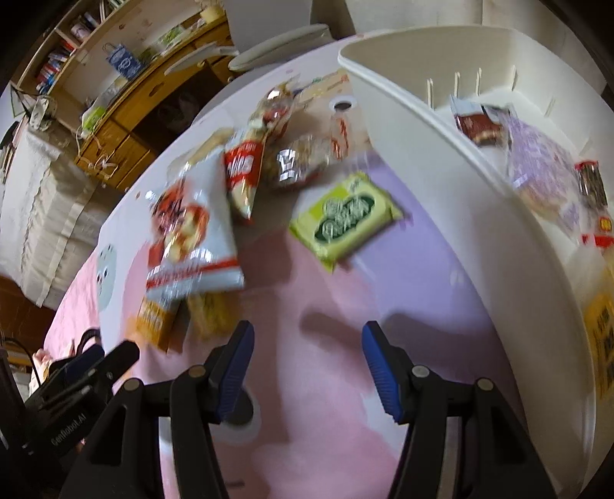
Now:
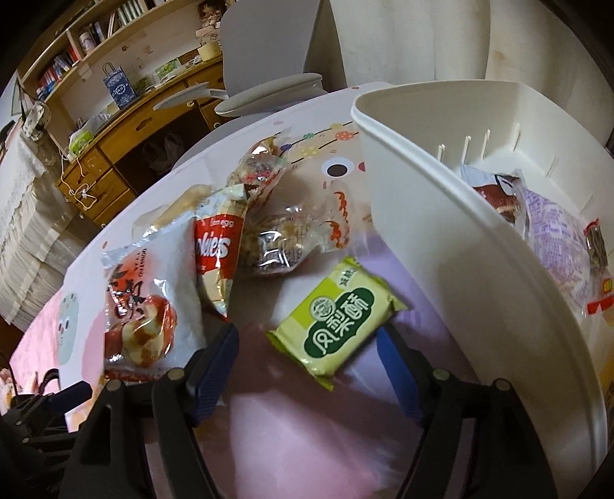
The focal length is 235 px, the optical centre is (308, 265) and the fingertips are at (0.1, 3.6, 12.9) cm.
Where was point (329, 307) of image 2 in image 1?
[336, 204]
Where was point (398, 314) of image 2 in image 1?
[396, 216]
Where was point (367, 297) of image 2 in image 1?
[368, 200]
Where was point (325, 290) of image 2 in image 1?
[333, 192]
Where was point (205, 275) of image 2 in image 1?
[234, 189]
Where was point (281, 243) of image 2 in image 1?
[294, 159]
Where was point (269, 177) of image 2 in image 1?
[283, 112]
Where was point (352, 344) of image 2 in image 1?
[354, 238]
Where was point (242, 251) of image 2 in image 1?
[263, 169]
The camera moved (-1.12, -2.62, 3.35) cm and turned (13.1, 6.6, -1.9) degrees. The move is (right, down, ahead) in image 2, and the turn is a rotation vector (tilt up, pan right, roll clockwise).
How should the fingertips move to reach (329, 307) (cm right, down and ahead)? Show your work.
In image 1: (336, 204)
Lens distortion: small
With the camera's turn undone = (336, 204) rotated by (-13.1, -6.6, 1.9) degrees = (309, 260)
Disparity in y = 260 - 307 = -47 px
Pixels from centre = 260 - 265 = -5 px
Depth = (focal length × move down - pixels from centre × move ahead) / disparity = (235 × (-2.62) - (-5) × 3.35) / (-47) = (-615.7 - (-16.75)) / (-47) = -598.95 / (-47) = 12.7 cm
Right of the camera = (x - centre x) × depth / focal length = (329 - 308) × 12.7 / 235 = 1.1 cm
Down from the camera = (y - centre y) × depth / focal length = (307 - 265) × 12.7 / 235 = 2.3 cm
Offset = (right, down, depth) - fingertips = (1.1, 2.3, 12.7) - (0.1, 3.6, 12.9) = (1.0, -1.3, -0.2) cm
Is that point where the fingertips would close? maybe
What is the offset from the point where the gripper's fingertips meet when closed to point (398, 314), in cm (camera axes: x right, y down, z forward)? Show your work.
In image 1: (396, 216)
Lens distortion: too large to triangulate
Estimated depth ≈ 12.7 cm
Right of the camera ≈ 5.2 cm
Down from the camera ≈ 2.9 cm
Offset = (right, down, depth) - fingertips = (5.2, 2.9, 12.7) - (0.1, 3.6, 12.9) = (5.1, -0.7, -0.2) cm
Is that point where the fingertips would close? no
